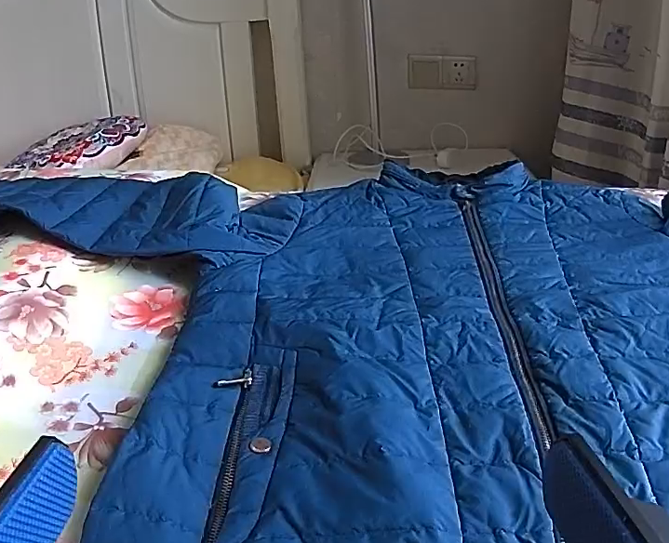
Need depth of the surface at 626,120 from the camera. 1093 mm
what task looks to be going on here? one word Folding
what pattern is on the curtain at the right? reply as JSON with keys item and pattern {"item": "curtain", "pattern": "horizontal stripes with a sailboat print above"}
quick check: the surface at 623,61 or the white headboard at 78,43 closer to cam? the surface at 623,61
Check: the surface at 564,157 nearer than 550 mm to camera? nope
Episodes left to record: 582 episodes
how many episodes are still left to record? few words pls 582 episodes left
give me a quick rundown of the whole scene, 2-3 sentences A blue quilted jacket is laid out on a bed, with its front zipper and a zipped pocket visible. Behind it are a white headboard, a few cushions, a white surface with cables on it and a wall socket. Two blue-and-black gripper fingers show at the bottom edge.
